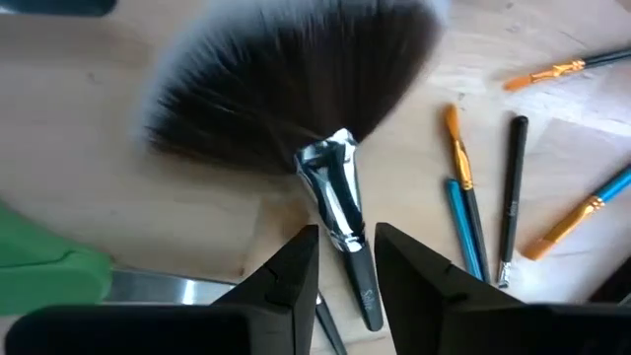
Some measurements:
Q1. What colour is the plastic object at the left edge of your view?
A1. Bright green

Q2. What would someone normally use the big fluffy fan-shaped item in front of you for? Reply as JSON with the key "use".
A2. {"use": "applying or dusting off powder, such as makeup"}

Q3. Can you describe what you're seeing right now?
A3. A large fan-shaped brush with dark, pale-tipped bristles lies on a light surface near my black gripper jaws, with several slim brushes to the right and a green object on the left.

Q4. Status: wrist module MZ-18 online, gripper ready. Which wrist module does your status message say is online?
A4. MZ-18

Q5. Along the viewing direction, how far away is the spot at pixel (315, 135)? No need to be exact.
A5. 0.09m from the camera.

Q6. How far away from the viewer does the fan brush @ (325, 117) sit? No need to be exact.
A6. 0.09m or so.

Q7. Compared with the spot at pixel (407, 205), is the spot at pixel (205, 210) closer to the camera? (Y/N)
A7. Y

